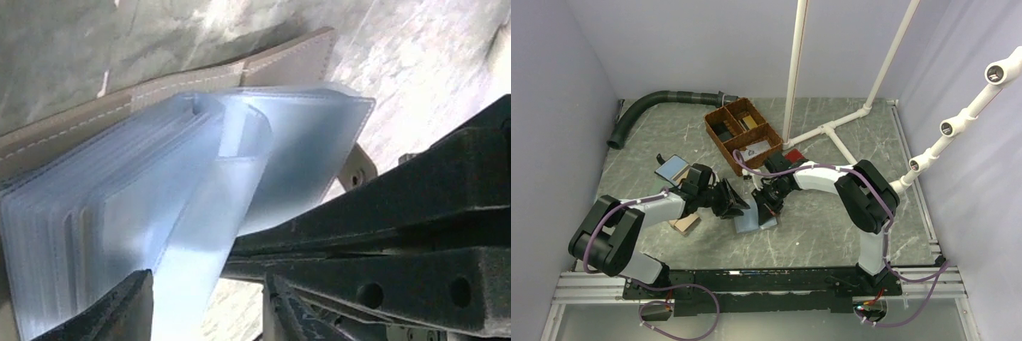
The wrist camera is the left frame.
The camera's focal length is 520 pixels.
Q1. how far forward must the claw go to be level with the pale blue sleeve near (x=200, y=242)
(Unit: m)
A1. 0.017 m.

